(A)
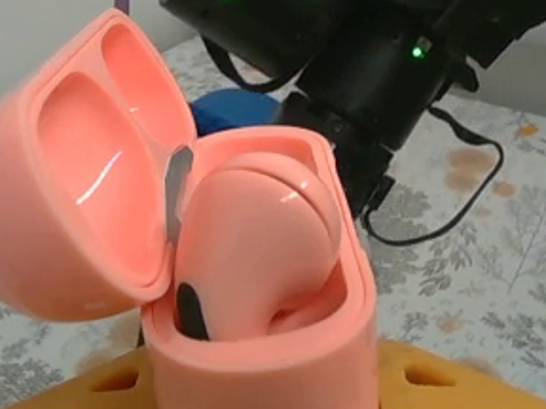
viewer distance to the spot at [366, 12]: 0.299m
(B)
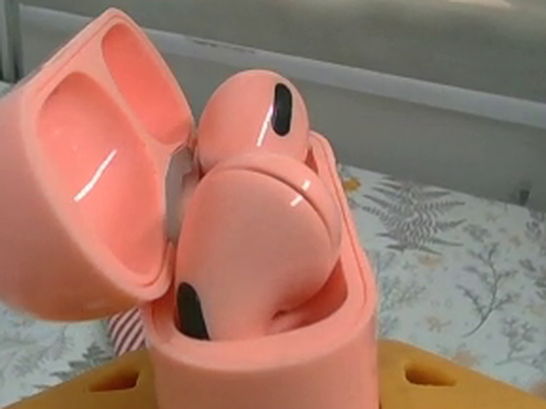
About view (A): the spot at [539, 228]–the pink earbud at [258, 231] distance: 0.617m
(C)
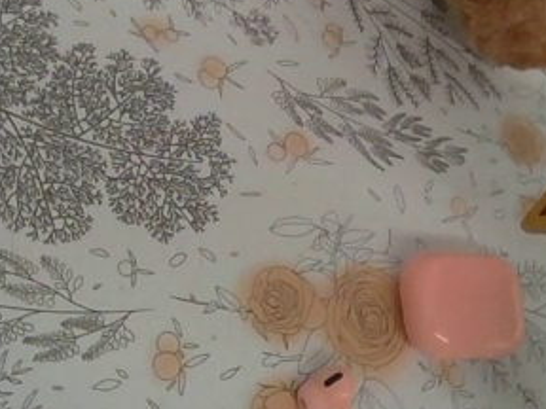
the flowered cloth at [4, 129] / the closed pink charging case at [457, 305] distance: 0.191m
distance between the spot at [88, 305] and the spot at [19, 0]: 0.118m
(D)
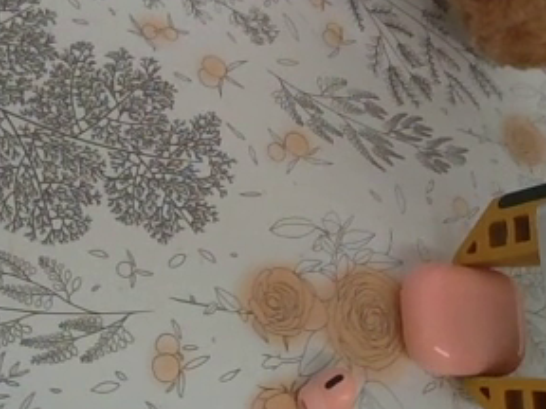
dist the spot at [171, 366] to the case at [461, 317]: 0.121m
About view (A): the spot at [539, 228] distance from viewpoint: 0.639m
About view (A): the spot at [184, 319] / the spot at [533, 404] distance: 0.037m
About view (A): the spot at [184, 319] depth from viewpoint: 0.066m
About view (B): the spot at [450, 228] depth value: 0.699m
